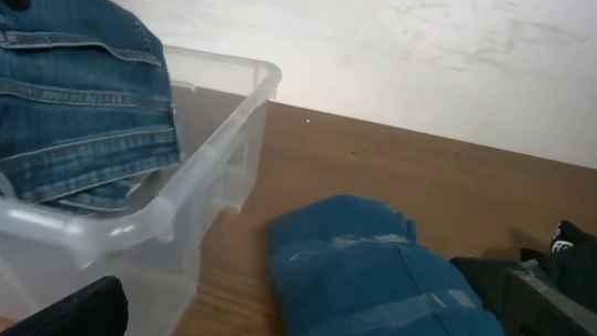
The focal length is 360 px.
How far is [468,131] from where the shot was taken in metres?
0.59

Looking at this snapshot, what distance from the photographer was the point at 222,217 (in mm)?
378

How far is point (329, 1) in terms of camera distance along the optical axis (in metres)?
0.54

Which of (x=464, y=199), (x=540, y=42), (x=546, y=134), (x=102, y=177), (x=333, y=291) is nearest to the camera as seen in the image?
(x=333, y=291)

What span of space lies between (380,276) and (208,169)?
0.433ft

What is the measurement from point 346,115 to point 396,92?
0.09 meters

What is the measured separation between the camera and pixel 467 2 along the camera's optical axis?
49.7 cm

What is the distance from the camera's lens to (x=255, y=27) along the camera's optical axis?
0.59 meters

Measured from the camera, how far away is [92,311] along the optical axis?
0.249ft

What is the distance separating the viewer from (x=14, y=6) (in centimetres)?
24.6

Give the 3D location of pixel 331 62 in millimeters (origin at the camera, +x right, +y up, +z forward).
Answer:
(53, 172, 586)

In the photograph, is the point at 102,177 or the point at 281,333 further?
the point at 102,177

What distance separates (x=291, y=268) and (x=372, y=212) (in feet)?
0.30

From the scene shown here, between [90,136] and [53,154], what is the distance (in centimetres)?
3.0

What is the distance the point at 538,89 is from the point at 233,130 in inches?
19.64

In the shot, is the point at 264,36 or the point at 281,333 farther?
the point at 264,36

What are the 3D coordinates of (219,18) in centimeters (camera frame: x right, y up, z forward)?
(-13.2, 24.9, 59.3)

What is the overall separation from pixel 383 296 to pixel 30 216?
195mm

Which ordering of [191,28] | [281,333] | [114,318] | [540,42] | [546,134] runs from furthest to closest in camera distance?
1. [191,28]
2. [546,134]
3. [540,42]
4. [281,333]
5. [114,318]

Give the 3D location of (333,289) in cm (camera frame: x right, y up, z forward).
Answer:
(2.3, -8.1, 24.0)

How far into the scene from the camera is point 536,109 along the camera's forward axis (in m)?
0.55

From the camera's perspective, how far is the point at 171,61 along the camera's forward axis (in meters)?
0.38

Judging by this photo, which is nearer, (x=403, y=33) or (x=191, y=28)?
(x=403, y=33)
